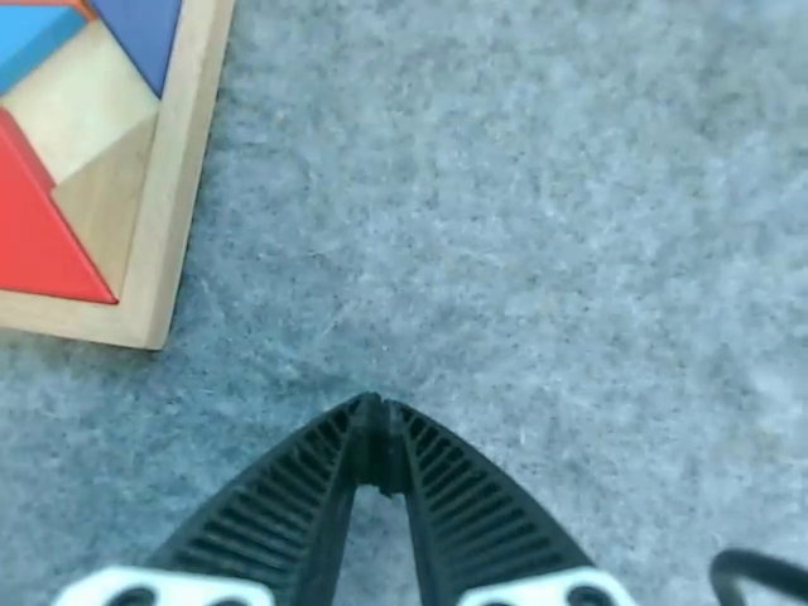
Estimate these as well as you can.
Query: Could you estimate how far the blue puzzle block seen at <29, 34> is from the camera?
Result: 15.1 cm
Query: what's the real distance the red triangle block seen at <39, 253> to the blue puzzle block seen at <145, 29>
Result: 6.3 cm
